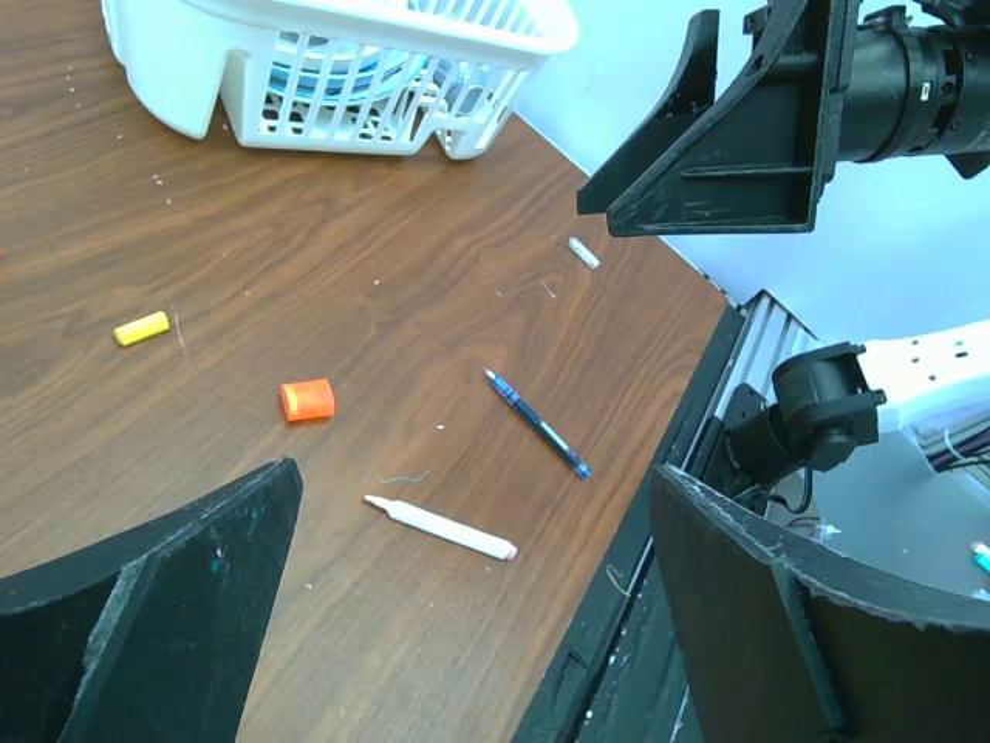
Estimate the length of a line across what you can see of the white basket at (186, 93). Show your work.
Real span ~ 33.0 cm
Edge pixels: (127, 80), (523, 80)
Apparent span = 523 - 127 = 396 px
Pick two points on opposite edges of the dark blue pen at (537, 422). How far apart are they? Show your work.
Real span ~ 12.3 cm
Edge pixels: (485, 368), (588, 475)
Apparent span = sqrt((588 - 485)**2 + (475 - 368)**2) = 149 px
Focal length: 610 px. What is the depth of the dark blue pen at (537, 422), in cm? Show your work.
Depth = focal length * real span / apparent span = 610 * 12.3 / 149 = 50.4 cm
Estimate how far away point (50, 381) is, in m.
0.35
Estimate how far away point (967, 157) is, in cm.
28.9
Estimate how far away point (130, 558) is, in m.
0.09
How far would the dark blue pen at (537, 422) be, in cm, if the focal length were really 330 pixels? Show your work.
Depth = focal length * real span / apparent span = 330 * 12.3 / 149 = 27.2 cm
